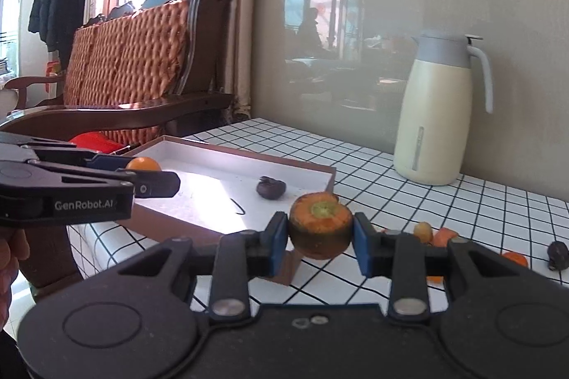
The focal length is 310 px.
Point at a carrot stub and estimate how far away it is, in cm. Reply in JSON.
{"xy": [320, 223], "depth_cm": 12.9}
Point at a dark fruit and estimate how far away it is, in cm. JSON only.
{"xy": [559, 255], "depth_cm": 28.1}
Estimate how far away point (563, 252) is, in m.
0.28
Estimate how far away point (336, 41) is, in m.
0.71
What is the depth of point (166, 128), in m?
0.75
